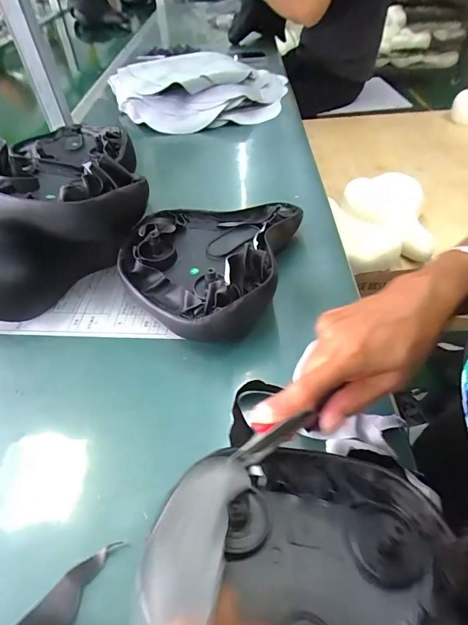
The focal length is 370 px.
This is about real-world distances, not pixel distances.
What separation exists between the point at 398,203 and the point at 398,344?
72.9 cm

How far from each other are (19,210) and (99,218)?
7.4 cm

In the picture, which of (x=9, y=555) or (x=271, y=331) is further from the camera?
(x=271, y=331)

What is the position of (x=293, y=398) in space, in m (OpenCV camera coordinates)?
(0.038, 0.055, 0.235)

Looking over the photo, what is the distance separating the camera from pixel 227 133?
789 millimetres

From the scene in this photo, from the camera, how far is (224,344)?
38.5 cm

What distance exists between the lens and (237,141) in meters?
0.804

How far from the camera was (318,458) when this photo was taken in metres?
0.264

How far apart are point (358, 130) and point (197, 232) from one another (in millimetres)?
973

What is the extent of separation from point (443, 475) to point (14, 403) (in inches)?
15.99

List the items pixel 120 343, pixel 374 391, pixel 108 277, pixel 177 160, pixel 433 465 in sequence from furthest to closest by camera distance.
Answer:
pixel 177 160 > pixel 108 277 > pixel 120 343 > pixel 433 465 > pixel 374 391

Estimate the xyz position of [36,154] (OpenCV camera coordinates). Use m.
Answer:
(-0.314, -0.251, 0.583)

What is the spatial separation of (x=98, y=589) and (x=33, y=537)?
0.068 metres

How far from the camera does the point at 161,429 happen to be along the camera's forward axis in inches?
13.25

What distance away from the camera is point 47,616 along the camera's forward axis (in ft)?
0.759

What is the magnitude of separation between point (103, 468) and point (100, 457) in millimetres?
11

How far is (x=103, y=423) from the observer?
1.101 feet

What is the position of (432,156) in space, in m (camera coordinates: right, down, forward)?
(0.572, -0.451, 1.058)

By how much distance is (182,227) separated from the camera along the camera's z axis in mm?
443

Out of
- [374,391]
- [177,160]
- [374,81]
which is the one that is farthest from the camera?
[374,81]

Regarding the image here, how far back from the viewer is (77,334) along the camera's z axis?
40.6 centimetres

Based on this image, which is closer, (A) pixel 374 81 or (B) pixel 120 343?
(B) pixel 120 343

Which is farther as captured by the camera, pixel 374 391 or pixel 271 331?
pixel 271 331
